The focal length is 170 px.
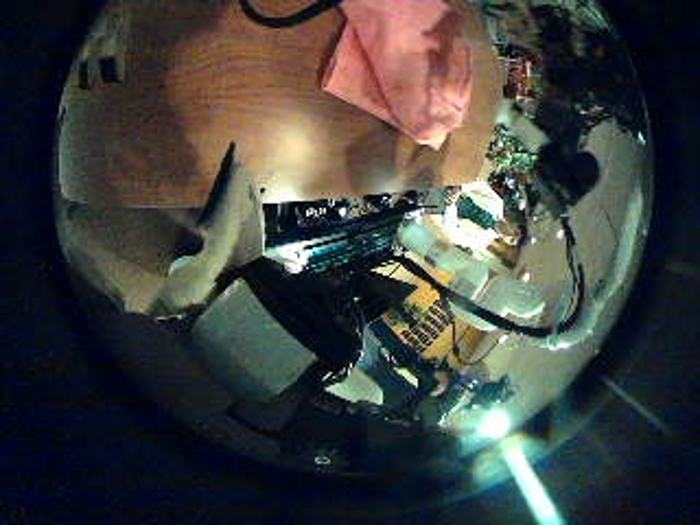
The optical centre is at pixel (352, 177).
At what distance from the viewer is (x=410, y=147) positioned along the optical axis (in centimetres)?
31.8

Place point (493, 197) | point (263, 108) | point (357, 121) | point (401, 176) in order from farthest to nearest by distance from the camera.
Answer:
1. point (493, 197)
2. point (401, 176)
3. point (357, 121)
4. point (263, 108)

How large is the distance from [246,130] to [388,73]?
0.617 feet

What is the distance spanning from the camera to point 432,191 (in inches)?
41.67

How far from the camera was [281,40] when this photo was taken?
128 millimetres

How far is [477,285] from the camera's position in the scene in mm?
323

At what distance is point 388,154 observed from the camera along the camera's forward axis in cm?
28.6

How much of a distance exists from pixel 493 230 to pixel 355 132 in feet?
4.629

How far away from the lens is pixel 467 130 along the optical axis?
0.467 meters

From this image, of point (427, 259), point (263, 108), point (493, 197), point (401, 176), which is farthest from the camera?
point (493, 197)

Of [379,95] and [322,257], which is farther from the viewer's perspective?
[322,257]

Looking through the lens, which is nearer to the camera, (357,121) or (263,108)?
(263,108)

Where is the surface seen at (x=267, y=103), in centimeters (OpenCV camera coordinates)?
(-8.7, -7.6, 15.1)

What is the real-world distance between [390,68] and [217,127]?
21.8 centimetres

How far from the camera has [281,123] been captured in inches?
6.57

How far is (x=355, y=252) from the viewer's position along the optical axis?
45.1cm

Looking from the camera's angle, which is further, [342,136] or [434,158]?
[434,158]

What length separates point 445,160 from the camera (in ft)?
1.448

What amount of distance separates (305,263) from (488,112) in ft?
2.921

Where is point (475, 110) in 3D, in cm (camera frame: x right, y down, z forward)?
(42.7, -23.1, 46.4)

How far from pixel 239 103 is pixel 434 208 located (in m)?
1.294

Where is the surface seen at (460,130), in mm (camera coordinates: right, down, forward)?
(327, -142, 435)

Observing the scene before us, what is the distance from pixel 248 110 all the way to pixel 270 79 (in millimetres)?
38
